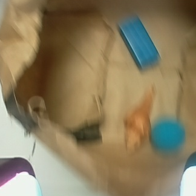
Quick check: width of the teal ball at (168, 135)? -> Around 37 mm across.
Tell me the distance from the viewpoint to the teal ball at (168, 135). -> 226 mm from the camera.
